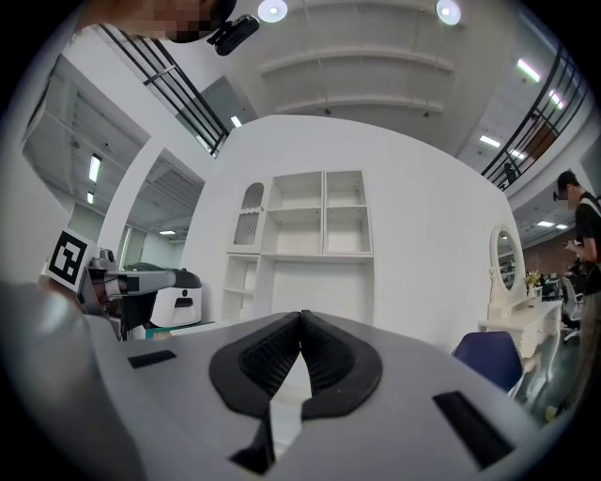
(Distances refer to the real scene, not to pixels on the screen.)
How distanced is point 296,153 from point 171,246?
6299mm

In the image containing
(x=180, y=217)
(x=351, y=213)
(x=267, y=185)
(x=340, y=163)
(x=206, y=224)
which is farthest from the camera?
(x=180, y=217)

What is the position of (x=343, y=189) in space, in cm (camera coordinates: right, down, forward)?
(34.4, -42.5, 109.7)

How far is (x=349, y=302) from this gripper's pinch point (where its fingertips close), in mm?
920

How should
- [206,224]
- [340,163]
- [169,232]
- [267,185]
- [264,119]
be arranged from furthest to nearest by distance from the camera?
[169,232], [264,119], [206,224], [340,163], [267,185]

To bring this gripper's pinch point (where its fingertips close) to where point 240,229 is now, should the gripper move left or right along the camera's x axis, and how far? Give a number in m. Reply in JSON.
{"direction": "left", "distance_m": 0.431}

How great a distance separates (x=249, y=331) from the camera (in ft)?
0.236

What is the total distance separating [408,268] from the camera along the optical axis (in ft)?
2.685

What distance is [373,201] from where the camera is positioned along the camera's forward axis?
3.337ft

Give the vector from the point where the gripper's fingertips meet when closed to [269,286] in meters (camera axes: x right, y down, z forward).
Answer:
(-0.223, 0.277, 0.893)

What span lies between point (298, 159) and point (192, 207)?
2.815 metres

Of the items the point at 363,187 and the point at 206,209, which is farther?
the point at 206,209

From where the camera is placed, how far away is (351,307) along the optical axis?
34.28 inches

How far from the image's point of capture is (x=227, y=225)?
1.298 m

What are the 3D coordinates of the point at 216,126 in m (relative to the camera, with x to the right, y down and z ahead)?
(-1.544, -2.092, 1.927)

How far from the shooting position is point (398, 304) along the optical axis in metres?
0.768

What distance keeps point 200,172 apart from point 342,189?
1.911m

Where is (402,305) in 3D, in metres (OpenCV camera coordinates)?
(0.657, 0.421, 0.760)

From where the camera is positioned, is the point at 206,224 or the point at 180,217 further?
the point at 180,217

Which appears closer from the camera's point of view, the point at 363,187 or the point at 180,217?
the point at 363,187

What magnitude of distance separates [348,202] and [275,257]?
722 mm

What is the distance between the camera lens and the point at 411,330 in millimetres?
693

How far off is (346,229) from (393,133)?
1.356m

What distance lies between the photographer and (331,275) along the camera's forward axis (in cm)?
96.9

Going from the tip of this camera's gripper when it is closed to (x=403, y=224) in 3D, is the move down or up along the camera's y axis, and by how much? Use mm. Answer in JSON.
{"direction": "up", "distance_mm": 179}

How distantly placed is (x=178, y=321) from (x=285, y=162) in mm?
1672

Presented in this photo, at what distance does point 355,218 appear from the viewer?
964 mm
